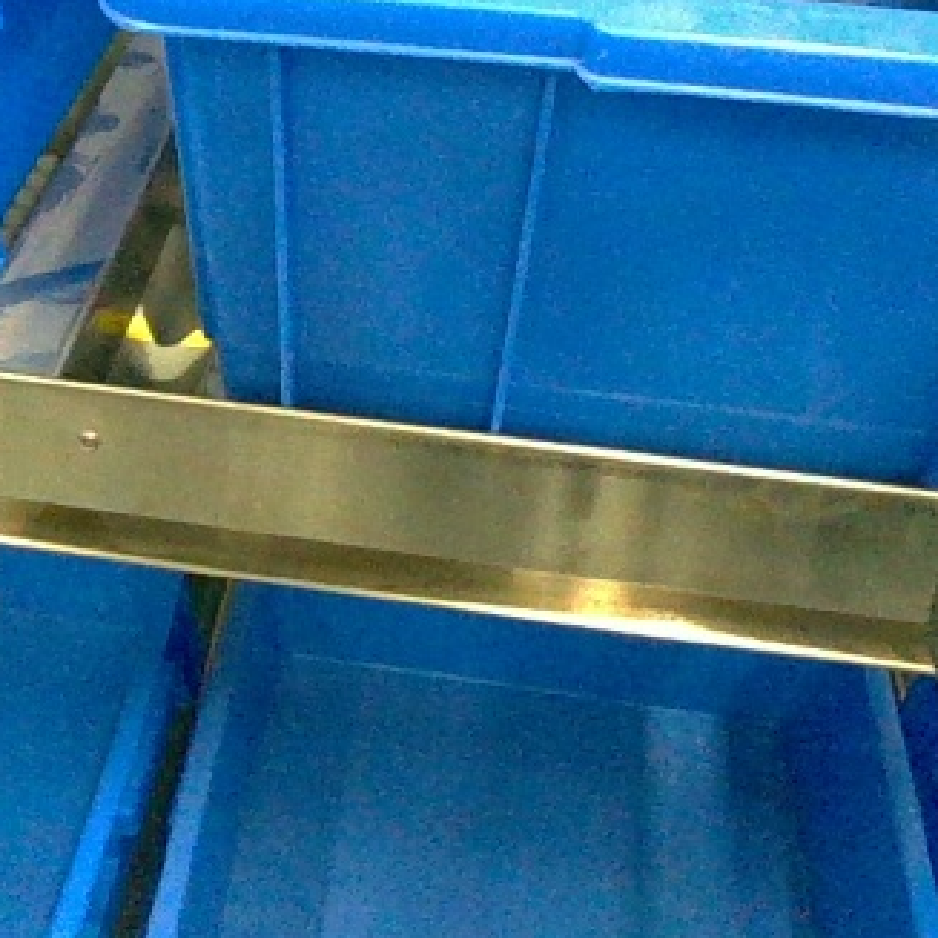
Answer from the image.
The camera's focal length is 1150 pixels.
Q: Estimate the distance from the camera to the blue box at (927, 230).
A: 0.289 m
Q: Is the blue box at (927, 230) right of the gripper or left of it?
A: right
